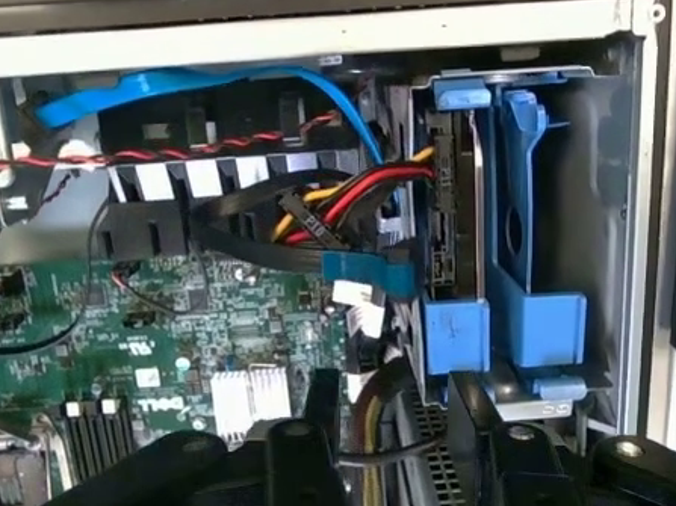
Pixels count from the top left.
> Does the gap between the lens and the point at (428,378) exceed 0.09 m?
Yes.
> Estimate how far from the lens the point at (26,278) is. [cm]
34.4
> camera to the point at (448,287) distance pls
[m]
0.209
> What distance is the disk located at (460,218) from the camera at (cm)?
20.0
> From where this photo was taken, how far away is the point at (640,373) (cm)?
20.1
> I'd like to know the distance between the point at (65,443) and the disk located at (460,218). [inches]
11.8
